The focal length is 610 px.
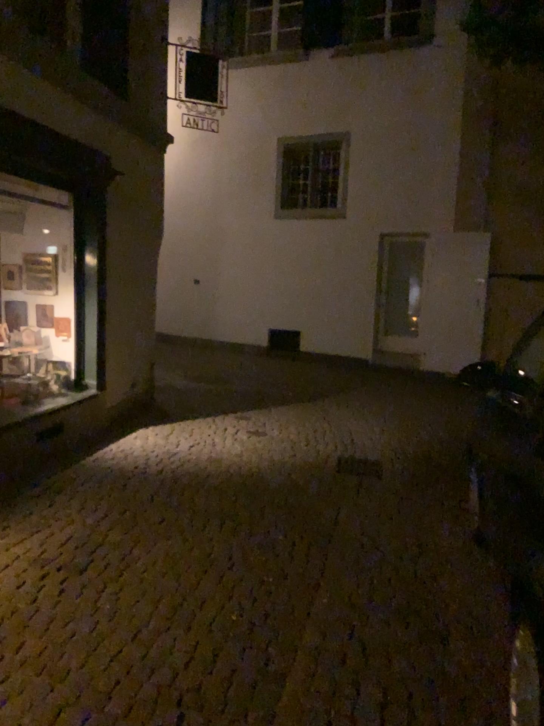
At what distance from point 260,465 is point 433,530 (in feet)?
5.27

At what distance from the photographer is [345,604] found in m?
2.88

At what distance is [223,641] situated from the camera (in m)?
2.52

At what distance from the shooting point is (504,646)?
2504 millimetres

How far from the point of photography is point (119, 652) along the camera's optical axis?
2.40 meters

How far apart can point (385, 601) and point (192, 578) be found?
3.10 feet

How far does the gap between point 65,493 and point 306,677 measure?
7.29ft

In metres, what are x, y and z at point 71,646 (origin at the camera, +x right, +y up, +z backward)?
(-0.79, -1.16, -2.41)

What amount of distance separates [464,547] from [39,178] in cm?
371

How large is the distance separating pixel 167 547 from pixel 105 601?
2.01 feet

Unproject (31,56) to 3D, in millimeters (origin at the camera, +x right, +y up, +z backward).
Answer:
(-1652, 2054, -4180)

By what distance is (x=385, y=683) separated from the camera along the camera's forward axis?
2.31 metres

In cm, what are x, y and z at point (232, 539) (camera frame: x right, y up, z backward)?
(-22, -106, -351)

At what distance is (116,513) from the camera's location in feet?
12.2

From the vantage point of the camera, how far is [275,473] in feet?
15.6

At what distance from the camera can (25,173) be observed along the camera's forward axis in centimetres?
414

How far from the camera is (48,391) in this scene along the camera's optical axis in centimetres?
492
